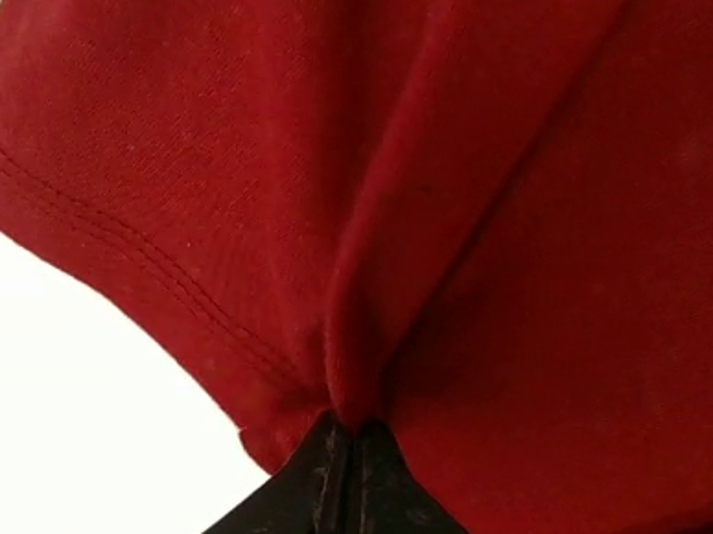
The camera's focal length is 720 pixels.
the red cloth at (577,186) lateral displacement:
Right 3.6 cm.
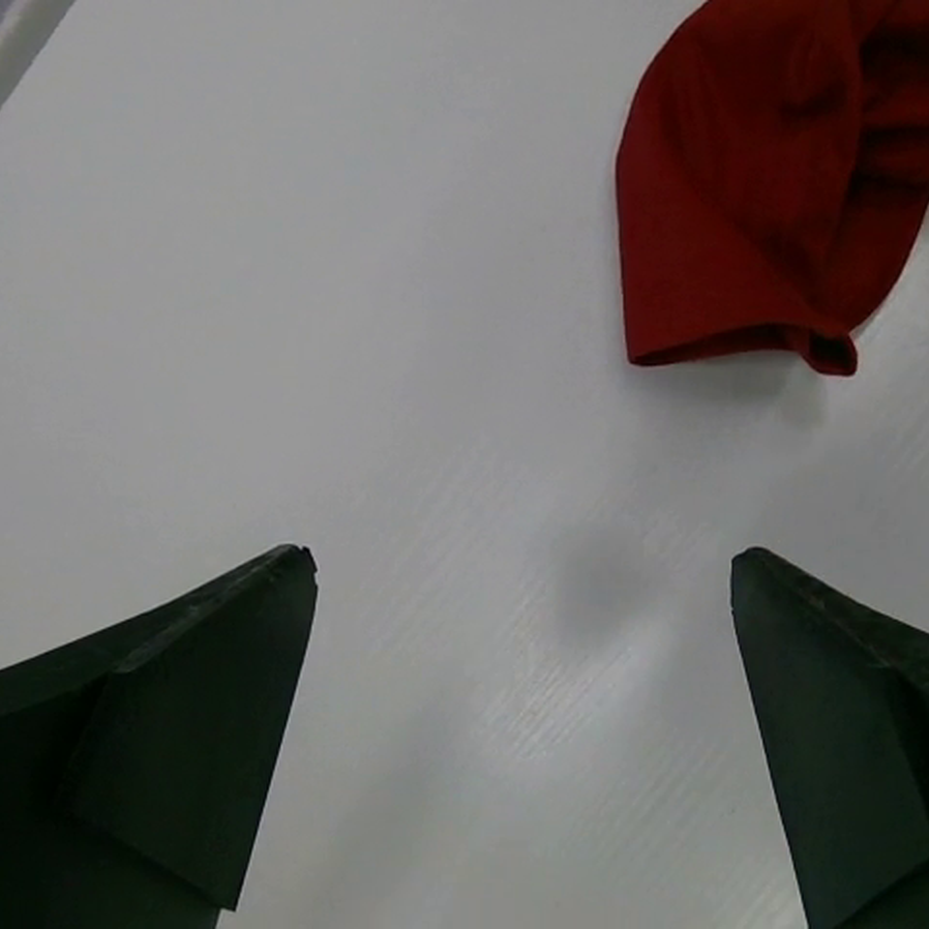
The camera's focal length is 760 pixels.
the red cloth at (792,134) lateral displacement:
Right 8.6 cm.
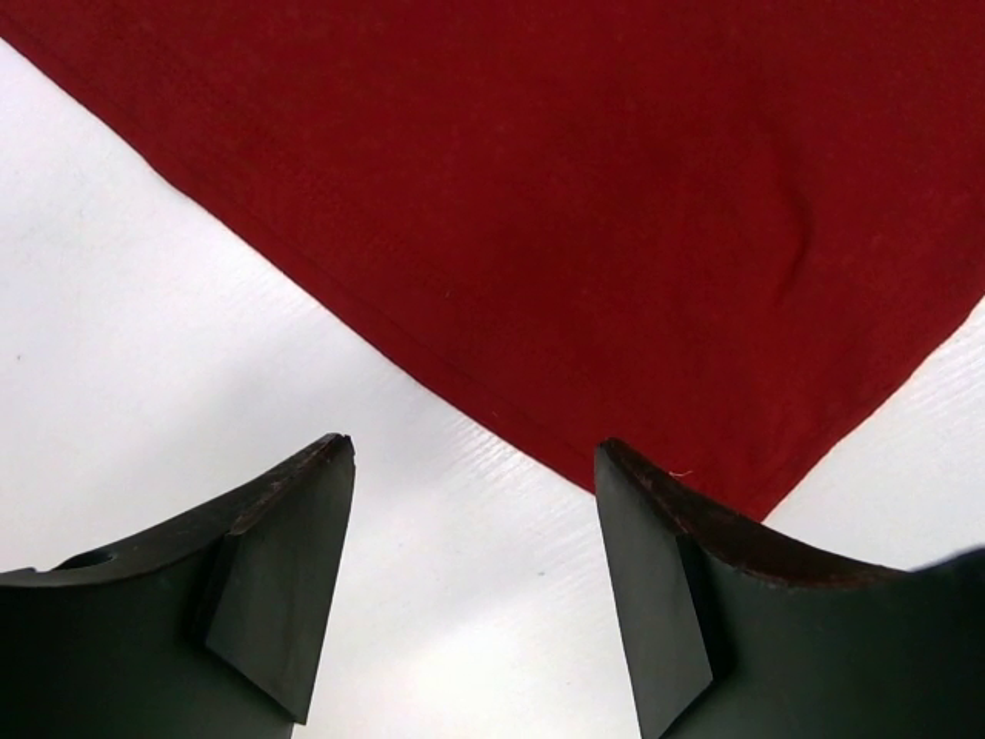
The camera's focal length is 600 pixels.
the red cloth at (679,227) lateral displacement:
Right 6.6 cm.
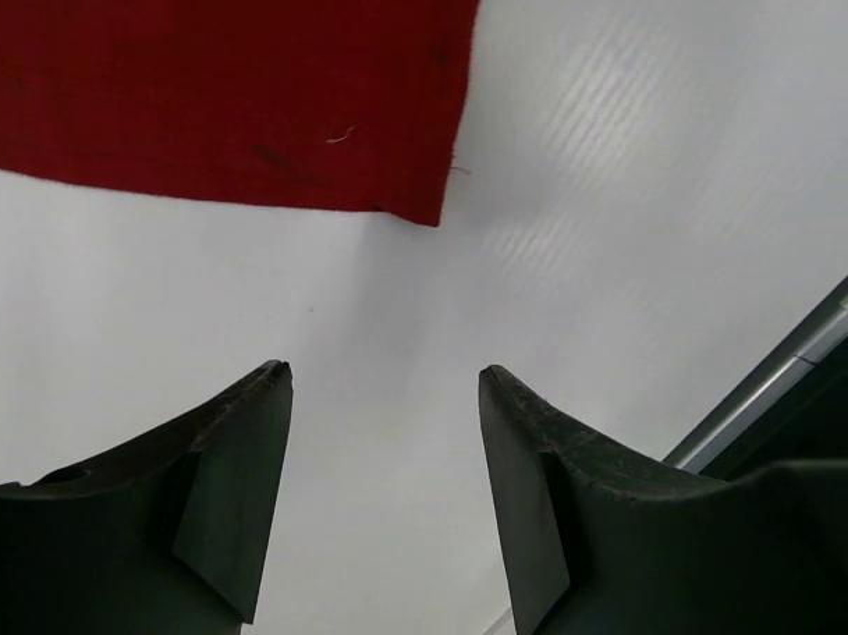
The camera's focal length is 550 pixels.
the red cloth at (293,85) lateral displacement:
Left 2.8 cm.
